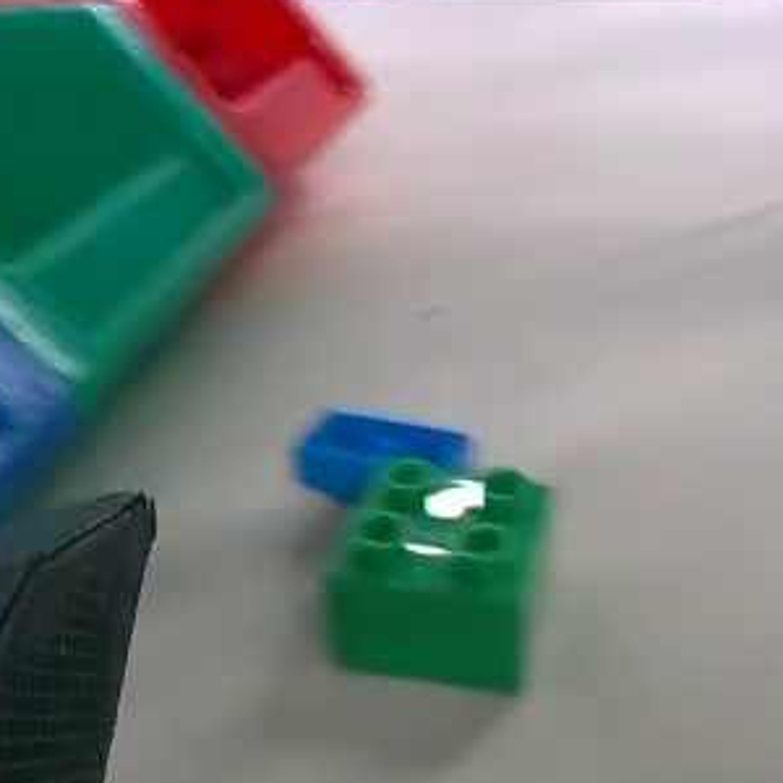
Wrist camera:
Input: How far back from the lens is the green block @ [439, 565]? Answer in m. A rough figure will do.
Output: 0.17m
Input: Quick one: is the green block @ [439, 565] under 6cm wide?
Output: yes
